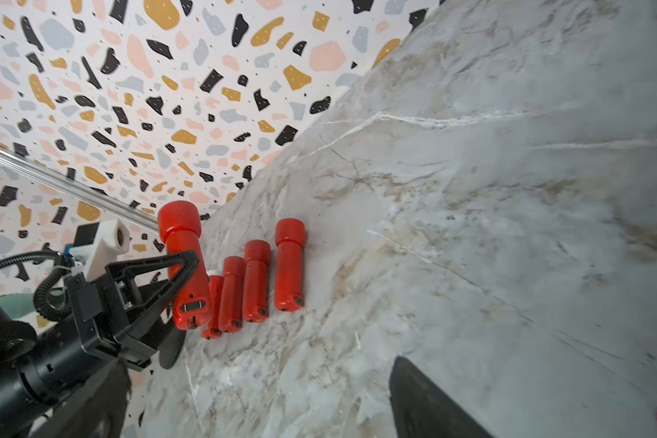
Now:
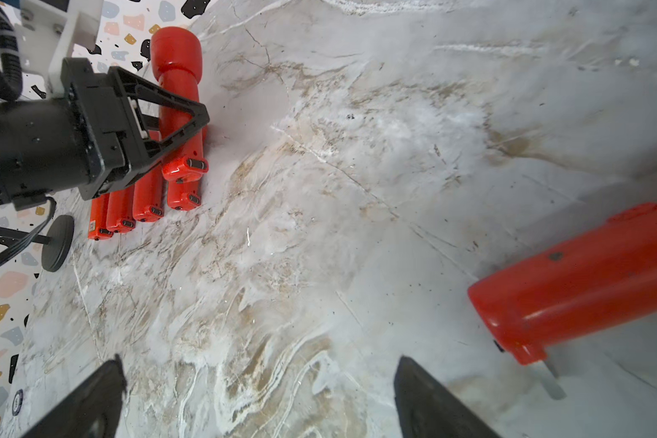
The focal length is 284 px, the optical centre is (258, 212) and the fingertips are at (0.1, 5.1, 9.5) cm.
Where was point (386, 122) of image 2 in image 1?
[492, 221]
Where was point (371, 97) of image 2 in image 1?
[469, 198]
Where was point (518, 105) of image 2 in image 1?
[653, 197]
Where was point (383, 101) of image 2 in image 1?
[484, 202]
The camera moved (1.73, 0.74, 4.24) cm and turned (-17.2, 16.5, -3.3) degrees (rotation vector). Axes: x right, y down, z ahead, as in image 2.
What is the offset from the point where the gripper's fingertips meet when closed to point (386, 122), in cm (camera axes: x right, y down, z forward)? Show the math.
Same point in image 1: (492, 221)
Lens distortion: small, but non-square pixels can throw off triangulation
Depth ≈ 23.5 cm
Right of the camera ≈ 10.6 cm
Down from the camera ≈ -6.9 cm
From the fingertips = (right, down, depth) - fingertips = (10.6, -6.9, 23.5) - (0.1, 5.1, 9.5) = (10.5, -12.0, 14.0) cm
If I closed now, would that point be between the fingertips? no
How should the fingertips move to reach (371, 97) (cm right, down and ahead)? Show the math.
Same point in image 1: (469, 198)
Lens distortion: small, but non-square pixels can throw off triangulation
Depth ≈ 24.9 cm
Right of the camera ≈ 9.9 cm
Down from the camera ≈ -9.4 cm
From the fingertips = (right, down, depth) - fingertips = (9.9, -9.4, 24.9) - (0.1, 5.1, 9.5) = (9.8, -14.5, 15.4) cm
If I closed now, would that point be between the fingertips? no
